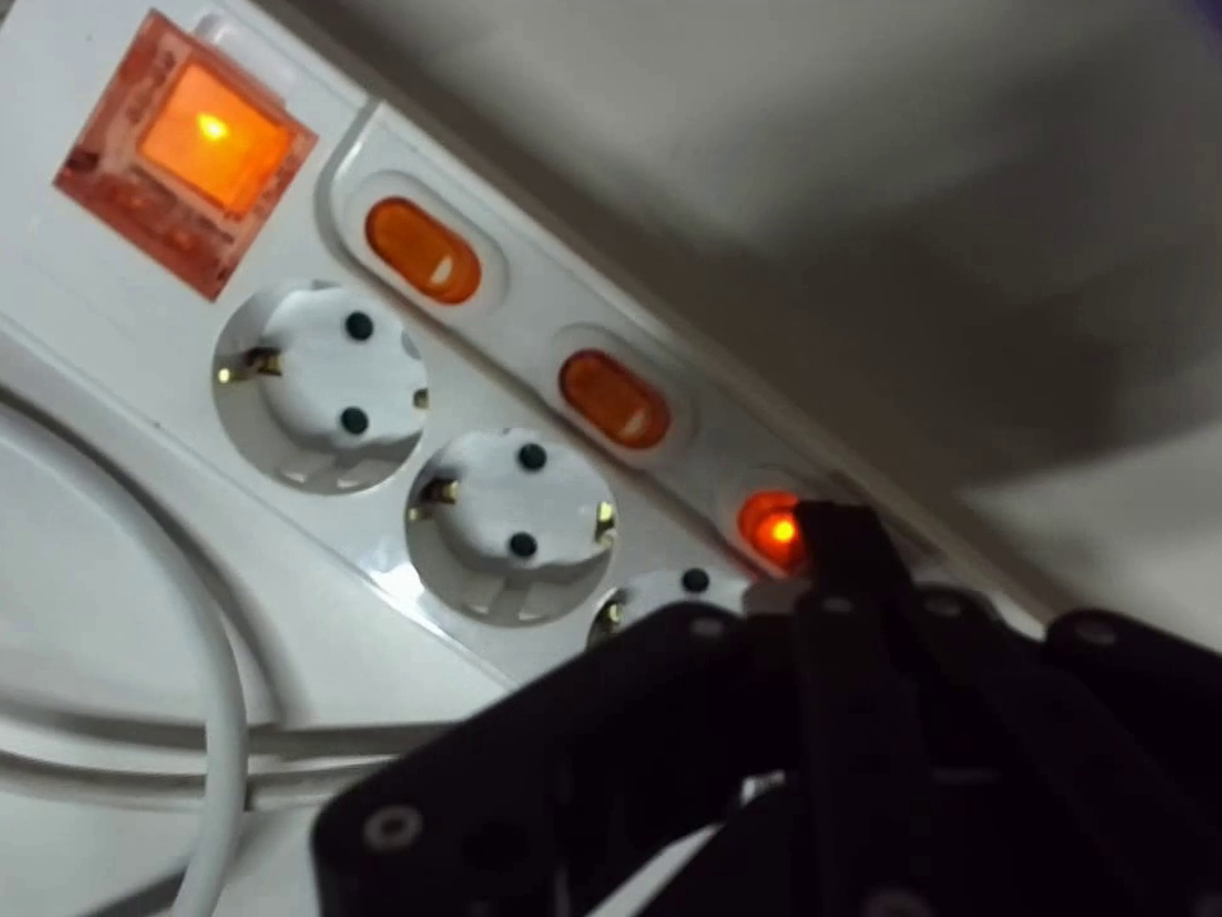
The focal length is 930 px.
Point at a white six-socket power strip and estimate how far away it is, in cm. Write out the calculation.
Location: (345, 392)
Edges: (250, 493), (481, 178)
Apparent span = √((481 − 250)² + (493 − 178)²) = 391 px
Actual span ≈ 7.1 cm
Depth = focal length × actual span ÷ apparent span = 930 × 7.1 ÷ 391 = 16.9 cm
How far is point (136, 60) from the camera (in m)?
0.155
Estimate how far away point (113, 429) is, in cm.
21.0
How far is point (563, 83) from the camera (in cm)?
19.0
